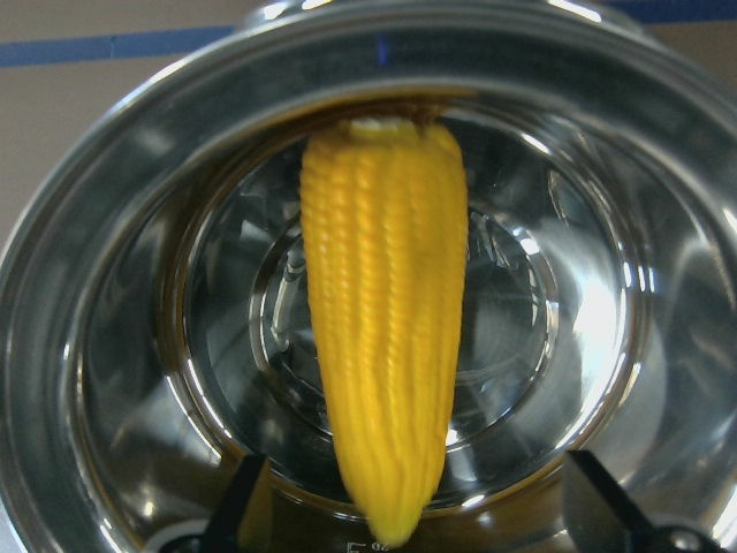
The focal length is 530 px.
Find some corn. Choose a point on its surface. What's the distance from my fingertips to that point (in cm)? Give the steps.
Where the fingertips would meet: pixel (412, 469), depth ≈ 16.0 cm
Corn: pixel (382, 187), depth ≈ 15.3 cm
Ahead = object depth - fingertip depth = 15.3 - 16.0 = -0.7 cm
Right of the fingertips ≈ -0.9 cm
Down from the fingertips ≈ -8.4 cm
Distance = √(ahead² + right² + down²) = √((-0.7)² + (-0.9)² + (-8.4)²) = 8.5 cm
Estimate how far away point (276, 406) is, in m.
0.239
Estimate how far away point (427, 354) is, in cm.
17.2
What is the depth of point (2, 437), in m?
0.142
